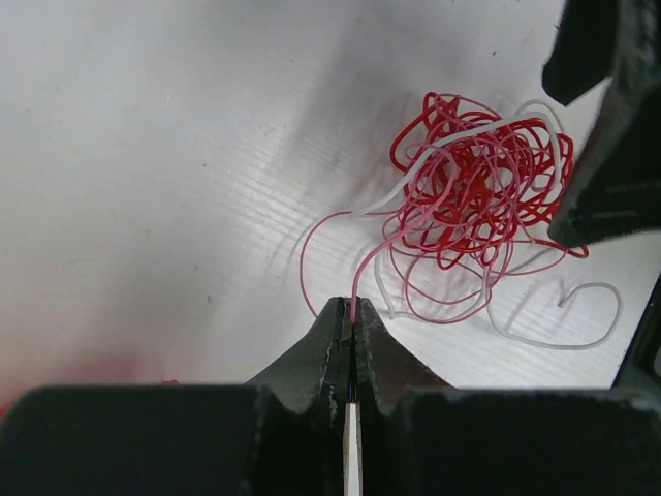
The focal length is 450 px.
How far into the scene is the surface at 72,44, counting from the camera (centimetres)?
21.6
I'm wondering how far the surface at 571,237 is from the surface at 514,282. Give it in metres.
0.128
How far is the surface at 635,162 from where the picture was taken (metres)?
0.117
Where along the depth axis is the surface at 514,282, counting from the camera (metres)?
0.272
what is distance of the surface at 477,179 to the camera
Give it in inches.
9.8
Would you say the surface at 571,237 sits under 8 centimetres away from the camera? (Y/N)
N.
